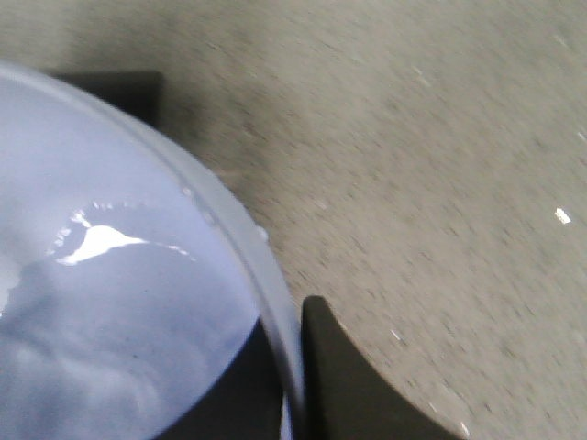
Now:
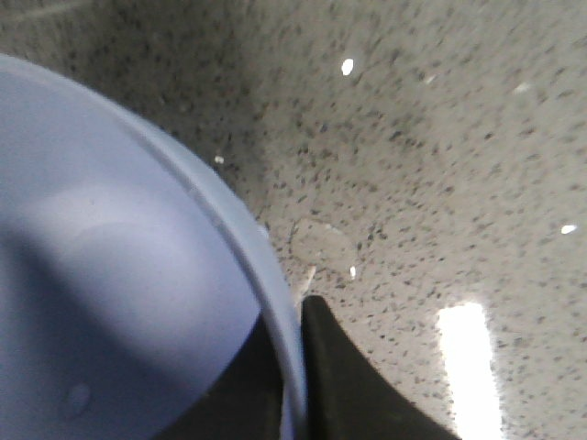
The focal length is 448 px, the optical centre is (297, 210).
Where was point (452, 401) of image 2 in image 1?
out of view
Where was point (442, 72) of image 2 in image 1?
[530, 314]
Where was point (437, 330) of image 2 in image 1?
out of view
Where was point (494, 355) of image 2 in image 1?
out of view
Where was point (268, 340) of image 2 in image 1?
on the gripper
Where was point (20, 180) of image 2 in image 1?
hidden
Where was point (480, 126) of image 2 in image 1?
[551, 349]
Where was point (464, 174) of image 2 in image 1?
[540, 376]
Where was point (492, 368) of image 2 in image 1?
out of view
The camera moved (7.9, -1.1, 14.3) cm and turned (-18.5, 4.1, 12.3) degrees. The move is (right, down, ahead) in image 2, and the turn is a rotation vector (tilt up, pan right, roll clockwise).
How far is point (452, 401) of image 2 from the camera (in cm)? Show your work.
Same point in image 1: out of view, so can't triangulate
Estimated depth ≈ 18.4 cm
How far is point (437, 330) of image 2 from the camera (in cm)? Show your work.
Same point in image 1: out of view, so can't triangulate
Estimated depth ≈ 18.1 cm
